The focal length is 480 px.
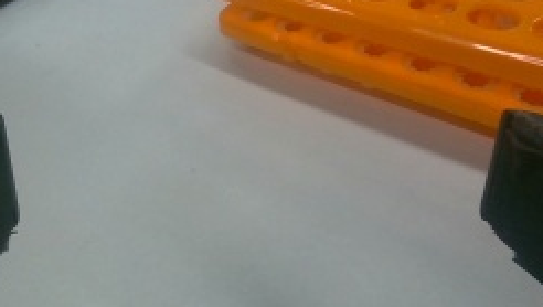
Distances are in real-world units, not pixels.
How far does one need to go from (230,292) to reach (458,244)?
0.081 metres

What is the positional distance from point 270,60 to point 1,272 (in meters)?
0.164

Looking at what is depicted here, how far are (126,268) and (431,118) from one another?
0.145 meters

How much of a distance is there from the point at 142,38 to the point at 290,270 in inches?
6.97

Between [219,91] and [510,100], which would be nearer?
[510,100]

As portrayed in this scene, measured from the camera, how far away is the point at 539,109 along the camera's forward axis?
186 mm

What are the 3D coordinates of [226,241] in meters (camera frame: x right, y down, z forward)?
(-0.018, 0.033, 0.183)

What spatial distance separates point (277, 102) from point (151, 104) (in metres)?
0.064

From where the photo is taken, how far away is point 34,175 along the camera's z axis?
0.211 m

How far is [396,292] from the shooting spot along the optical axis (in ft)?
0.548

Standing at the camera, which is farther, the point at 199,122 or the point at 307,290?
the point at 199,122

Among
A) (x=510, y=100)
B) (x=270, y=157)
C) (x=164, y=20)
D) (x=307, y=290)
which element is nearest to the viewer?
(x=307, y=290)

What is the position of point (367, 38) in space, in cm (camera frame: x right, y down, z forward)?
(3.9, -4.8, 20.5)

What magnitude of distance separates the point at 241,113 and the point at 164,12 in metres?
0.115

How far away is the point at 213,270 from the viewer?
0.574 ft

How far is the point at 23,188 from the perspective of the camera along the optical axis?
20.6 centimetres

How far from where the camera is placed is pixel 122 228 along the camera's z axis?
189 millimetres

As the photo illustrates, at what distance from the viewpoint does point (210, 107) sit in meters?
0.236

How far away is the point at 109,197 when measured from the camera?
20.0cm

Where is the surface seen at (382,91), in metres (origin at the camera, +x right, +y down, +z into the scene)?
(0.052, -0.030, 0.236)

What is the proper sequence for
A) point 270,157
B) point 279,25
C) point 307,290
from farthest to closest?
point 279,25
point 270,157
point 307,290

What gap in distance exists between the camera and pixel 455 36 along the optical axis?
0.599 ft

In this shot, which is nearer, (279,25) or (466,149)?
(466,149)
